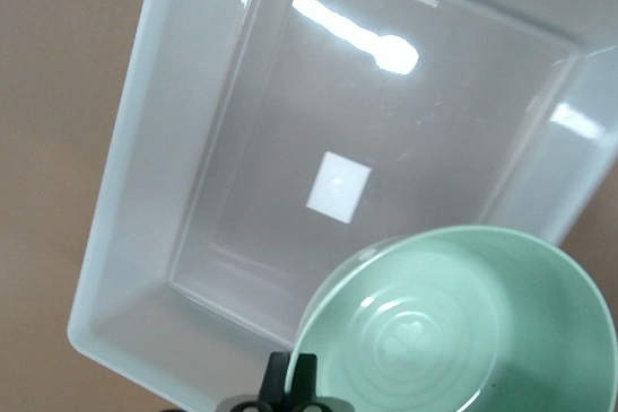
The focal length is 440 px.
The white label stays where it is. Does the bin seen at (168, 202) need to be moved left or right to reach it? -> right
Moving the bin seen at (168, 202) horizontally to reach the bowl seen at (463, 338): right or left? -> right
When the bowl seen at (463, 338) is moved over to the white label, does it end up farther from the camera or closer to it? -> farther
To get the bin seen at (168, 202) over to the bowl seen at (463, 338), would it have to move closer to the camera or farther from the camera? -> closer
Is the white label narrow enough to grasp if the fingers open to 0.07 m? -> yes
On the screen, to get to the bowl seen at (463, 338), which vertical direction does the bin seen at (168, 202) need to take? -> down
